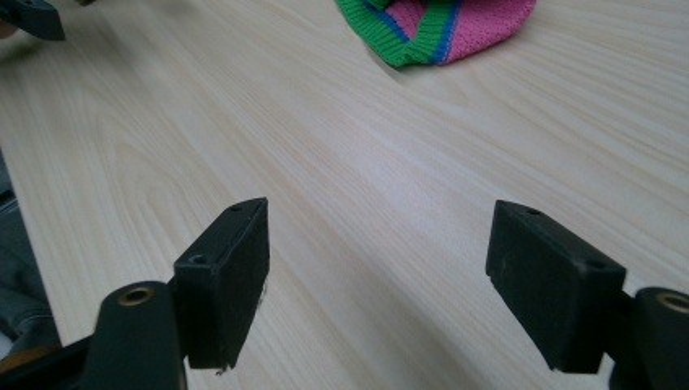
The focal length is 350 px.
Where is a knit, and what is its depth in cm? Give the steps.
Position in the image: (420, 31)
Edges: (358, 33), (514, 33)
Apparent size = 514 - 358 = 156 px
True size ≈ 9.8 cm
Distance from the camera = focal length · true size / apparent size = 350 · 9.8 / 156 = 22.0 cm
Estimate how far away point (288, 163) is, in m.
0.20
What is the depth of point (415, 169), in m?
0.18
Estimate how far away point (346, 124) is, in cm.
20.7
